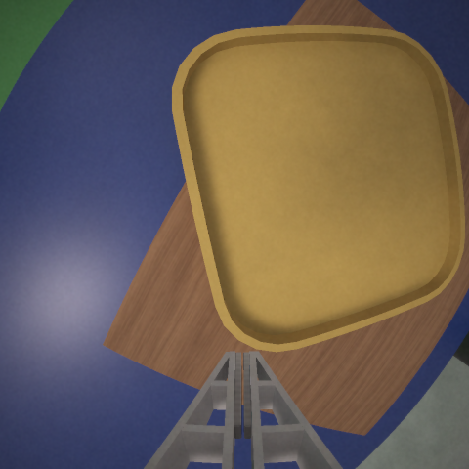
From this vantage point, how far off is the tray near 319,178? 233 millimetres
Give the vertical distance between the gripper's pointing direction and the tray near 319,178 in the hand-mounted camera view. up: 55 millimetres
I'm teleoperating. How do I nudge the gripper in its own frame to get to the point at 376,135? right: 119 millimetres, up: 94 millimetres, forward: 156 millimetres
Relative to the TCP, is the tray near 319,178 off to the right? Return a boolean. true
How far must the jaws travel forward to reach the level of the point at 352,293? 133 millimetres
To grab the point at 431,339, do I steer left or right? right
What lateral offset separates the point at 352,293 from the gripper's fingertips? right: 101 millimetres
